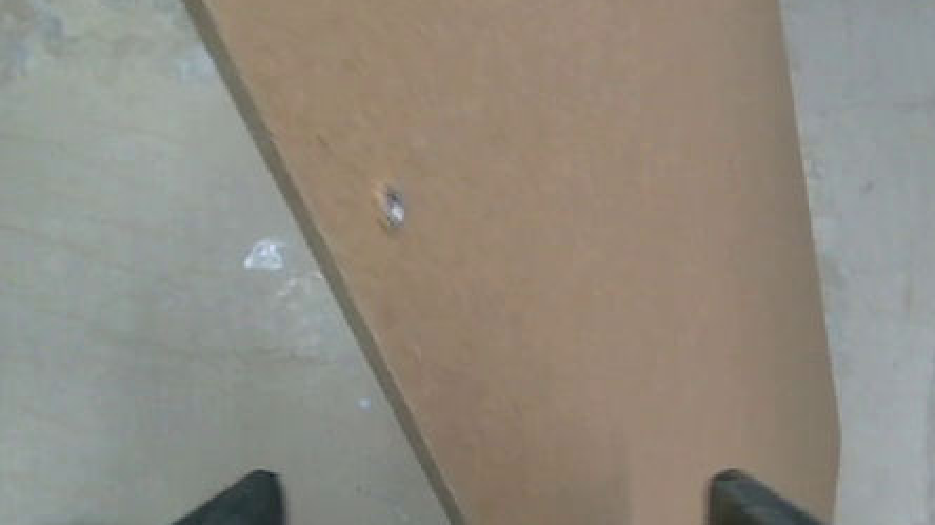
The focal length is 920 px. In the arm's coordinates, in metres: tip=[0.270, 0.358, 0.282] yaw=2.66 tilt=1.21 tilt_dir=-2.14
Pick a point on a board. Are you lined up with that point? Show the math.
Board: pixel (498, 47)
Going straight down, the gripper lands at: (495, 488)
Error right in the picture ≈ -0.008 m
Error up in the picture ≈ 0.056 m
Picture right, in the arm's axes = (cos(yaw), sin(yaw)) = (cos(2.66), sin(2.66)) = (-0.886, 0.463)
Picture up, in the arm's axes = (-sin(yaw), cos(yaw)) = (-0.463, -0.886)
Move = error right × picture right + error up × picture up = -0.008 × (-0.886, 0.463) + 0.056 × (-0.463, -0.886) = (-0.019, -0.053) m
Goal = tip + move = (0.270, 0.358) + (-0.019, -0.053) = (0.251, 0.305) m
Distance to move = √((-0.019)² + (-0.053)²) = 0.056 m
Lined up (within 0.02 m)? 0.056 ≥ 0.02, so no
